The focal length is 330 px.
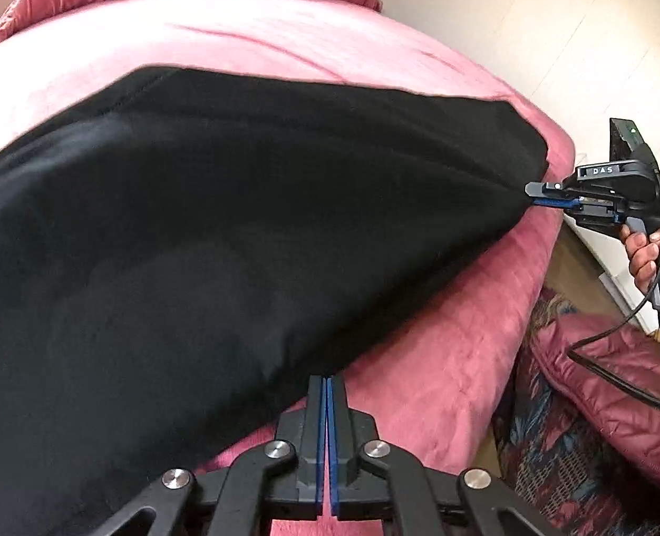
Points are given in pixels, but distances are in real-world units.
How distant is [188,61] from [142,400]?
34.8cm

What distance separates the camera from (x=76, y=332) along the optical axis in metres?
0.099

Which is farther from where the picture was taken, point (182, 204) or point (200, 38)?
point (200, 38)

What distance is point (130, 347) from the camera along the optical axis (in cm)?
10.3

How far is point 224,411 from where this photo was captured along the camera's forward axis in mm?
103

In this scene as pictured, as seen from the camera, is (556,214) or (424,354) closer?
(424,354)

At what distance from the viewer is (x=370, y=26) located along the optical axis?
0.728 m

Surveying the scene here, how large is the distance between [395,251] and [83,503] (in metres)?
0.184

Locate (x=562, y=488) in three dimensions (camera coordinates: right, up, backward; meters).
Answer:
(0.158, -0.141, -0.139)

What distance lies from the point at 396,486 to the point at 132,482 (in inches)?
3.47

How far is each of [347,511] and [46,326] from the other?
132mm

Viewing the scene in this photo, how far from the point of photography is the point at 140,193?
5.13 inches

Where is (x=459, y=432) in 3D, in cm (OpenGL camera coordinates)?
(6.5, -8.0, -13.9)

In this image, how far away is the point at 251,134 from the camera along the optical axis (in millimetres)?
165

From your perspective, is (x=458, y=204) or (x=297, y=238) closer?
(x=297, y=238)

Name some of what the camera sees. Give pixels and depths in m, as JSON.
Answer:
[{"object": "pink bed cover", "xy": [248, 35], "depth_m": 0.390}]

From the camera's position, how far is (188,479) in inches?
2.31

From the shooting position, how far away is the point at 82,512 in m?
0.065
